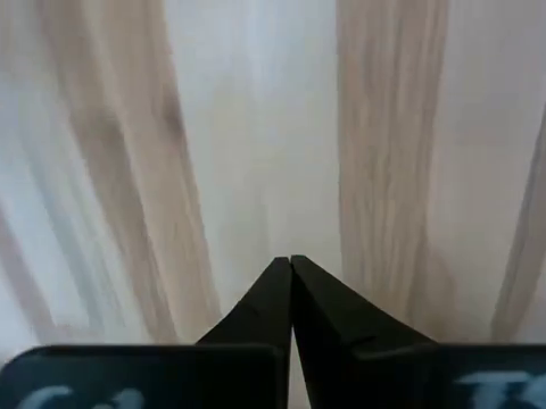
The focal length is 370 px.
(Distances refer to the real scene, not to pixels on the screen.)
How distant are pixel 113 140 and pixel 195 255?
9.2 cm

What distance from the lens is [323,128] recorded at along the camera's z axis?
0.192 m

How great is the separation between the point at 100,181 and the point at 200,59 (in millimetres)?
111

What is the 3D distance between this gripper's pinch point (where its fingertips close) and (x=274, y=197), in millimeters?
110

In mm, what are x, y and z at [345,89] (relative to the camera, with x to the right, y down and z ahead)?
(35, -56, 181)

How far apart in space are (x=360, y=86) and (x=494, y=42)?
56 millimetres

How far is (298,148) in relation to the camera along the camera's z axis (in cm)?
20.0

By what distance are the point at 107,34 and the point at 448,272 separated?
23.1cm

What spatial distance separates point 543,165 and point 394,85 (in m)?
0.078

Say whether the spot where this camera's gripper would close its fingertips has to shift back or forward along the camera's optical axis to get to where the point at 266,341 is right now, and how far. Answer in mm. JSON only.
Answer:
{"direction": "back", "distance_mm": 50}

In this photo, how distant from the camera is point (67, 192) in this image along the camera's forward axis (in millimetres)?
253

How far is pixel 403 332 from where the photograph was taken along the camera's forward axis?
0.063 meters

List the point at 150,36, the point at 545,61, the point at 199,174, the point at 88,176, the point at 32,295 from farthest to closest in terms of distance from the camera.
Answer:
the point at 32,295 → the point at 88,176 → the point at 199,174 → the point at 150,36 → the point at 545,61

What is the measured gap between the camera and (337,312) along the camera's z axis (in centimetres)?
7.0

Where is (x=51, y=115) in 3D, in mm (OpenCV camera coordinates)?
(-141, -57, 227)

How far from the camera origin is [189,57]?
7.52 inches

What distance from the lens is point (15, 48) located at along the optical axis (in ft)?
0.695

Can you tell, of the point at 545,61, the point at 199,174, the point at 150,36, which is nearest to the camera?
the point at 545,61

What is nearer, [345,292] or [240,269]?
[345,292]

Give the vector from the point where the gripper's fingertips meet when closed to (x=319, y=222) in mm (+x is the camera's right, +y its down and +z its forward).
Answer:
(22, -10, 108)

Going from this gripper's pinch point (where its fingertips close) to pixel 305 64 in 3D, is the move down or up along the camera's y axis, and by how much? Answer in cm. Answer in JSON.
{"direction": "up", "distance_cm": 8.8}

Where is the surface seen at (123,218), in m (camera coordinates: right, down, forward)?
(-0.105, 0.010, 0.251)

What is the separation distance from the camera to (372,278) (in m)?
0.227

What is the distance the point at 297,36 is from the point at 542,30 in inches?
3.92

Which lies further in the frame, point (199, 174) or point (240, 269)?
point (240, 269)

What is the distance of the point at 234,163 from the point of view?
0.212 metres

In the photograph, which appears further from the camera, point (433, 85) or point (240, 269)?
point (240, 269)
